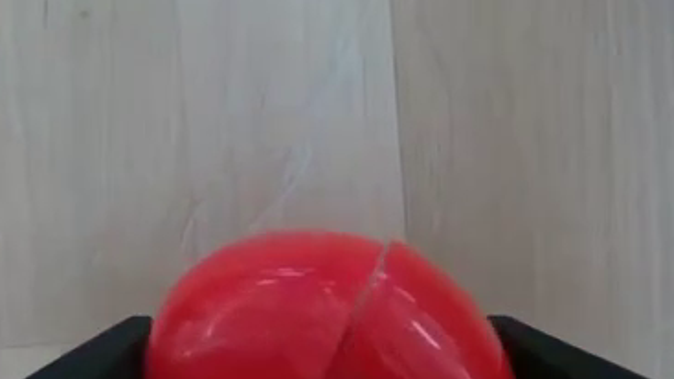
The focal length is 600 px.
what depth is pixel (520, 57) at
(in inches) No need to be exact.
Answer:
Estimated at 5 in.
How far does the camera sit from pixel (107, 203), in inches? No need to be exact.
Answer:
The depth is 5 in.
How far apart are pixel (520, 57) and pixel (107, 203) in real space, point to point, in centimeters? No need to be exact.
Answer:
Somewhere around 9 cm.
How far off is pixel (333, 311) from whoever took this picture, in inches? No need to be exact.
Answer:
Estimated at 3 in.
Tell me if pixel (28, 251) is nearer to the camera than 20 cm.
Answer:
yes
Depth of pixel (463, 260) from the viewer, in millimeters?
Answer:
Roughly 131 mm.
